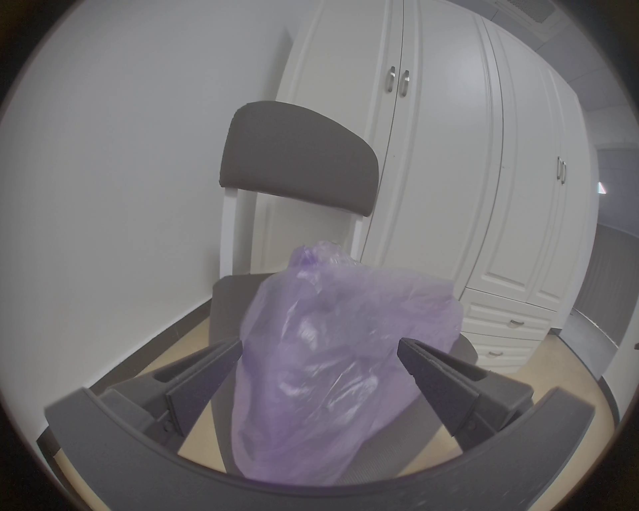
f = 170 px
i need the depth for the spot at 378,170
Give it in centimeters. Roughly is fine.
44
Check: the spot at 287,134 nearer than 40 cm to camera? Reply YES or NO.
YES.
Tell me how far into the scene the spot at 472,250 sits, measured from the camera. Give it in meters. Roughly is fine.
0.46
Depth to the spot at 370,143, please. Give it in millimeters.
448
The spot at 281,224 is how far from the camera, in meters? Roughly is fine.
0.57
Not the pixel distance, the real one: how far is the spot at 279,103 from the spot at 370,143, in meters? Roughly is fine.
0.30
